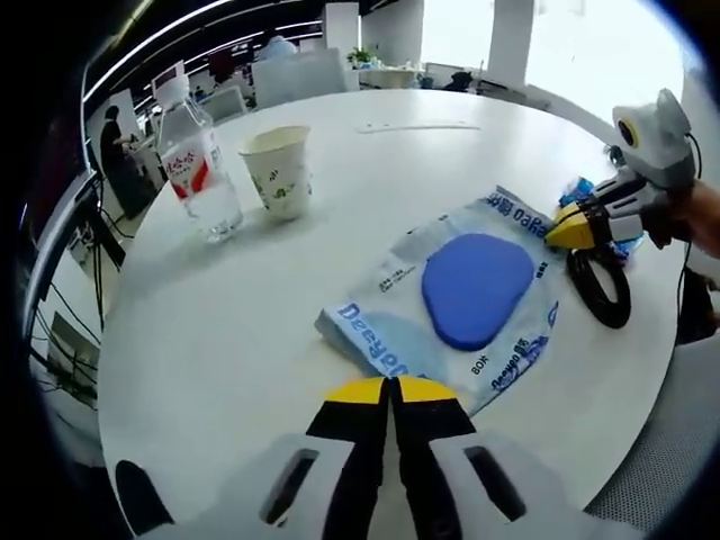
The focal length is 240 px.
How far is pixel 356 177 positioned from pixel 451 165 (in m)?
0.14

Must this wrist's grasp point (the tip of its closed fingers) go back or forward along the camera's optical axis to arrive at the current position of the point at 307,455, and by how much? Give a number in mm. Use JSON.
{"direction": "back", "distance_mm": 71}

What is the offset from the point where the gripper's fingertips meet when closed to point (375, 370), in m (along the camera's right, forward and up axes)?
(-0.002, 0.006, -0.004)

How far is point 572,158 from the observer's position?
427 mm

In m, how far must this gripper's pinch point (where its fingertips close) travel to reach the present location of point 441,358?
0.04

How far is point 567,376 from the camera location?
12.7 cm

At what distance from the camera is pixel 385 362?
5.19 inches

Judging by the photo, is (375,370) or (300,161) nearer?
(375,370)

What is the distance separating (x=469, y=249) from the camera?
18.4 centimetres

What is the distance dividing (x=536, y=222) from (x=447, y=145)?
23.6 centimetres

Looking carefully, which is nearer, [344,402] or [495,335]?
[344,402]

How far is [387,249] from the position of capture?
198mm

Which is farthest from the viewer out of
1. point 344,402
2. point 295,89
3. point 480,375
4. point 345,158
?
point 295,89

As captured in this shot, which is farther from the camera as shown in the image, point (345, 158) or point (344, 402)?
point (345, 158)

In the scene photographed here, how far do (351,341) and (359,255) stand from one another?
0.257 feet

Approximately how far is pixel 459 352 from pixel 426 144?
338mm

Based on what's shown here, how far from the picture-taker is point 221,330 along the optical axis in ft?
0.49

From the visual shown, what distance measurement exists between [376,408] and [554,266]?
0.653 ft

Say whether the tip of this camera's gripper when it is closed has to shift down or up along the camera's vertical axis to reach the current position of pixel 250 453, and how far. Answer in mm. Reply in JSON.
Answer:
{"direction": "down", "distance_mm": 58}

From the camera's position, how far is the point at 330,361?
141mm

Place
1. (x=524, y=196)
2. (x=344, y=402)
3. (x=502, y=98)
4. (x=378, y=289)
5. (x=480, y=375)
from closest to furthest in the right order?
(x=344, y=402) < (x=480, y=375) < (x=378, y=289) < (x=524, y=196) < (x=502, y=98)

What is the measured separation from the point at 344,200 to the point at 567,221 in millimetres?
222

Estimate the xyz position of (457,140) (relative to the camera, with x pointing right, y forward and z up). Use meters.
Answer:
(0.137, 0.373, 0.253)

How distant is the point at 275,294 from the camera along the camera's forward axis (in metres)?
0.17

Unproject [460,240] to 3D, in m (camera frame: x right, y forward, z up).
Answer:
(0.065, 0.191, 0.031)

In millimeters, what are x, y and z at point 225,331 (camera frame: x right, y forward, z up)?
(-120, 149, -41)

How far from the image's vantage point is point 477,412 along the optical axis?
120 mm
